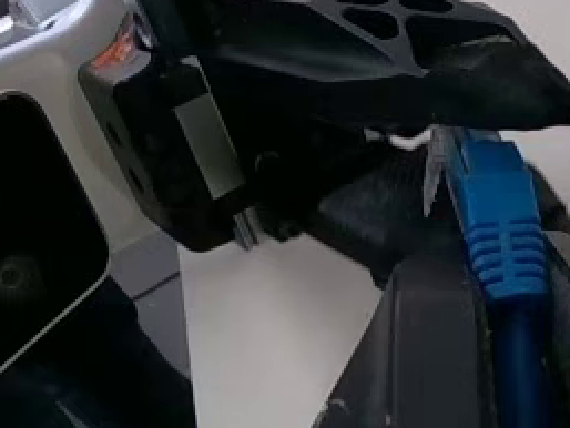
Prompt: Depth comparison between the point at 240,18 and the point at 362,74: which is farther?
Response: the point at 240,18

Prompt: Depth comparison between the point at 355,233 and the point at 504,335: which is farther?
Response: the point at 355,233

Prompt: Depth comparison between the point at 409,96 and the point at 482,284: which is farther?
Response: the point at 409,96

Prompt: How far is the point at 355,233 from the point at 240,18? Round it.
Response: 4 centimeters

Prompt: Work out how far the point at 542,309 is from the camera's viewpoint. Round it.
Response: 8 centimeters

Prompt: how far is it the point at 542,309 to the point at 409,96
Round it.
Response: 4 centimeters

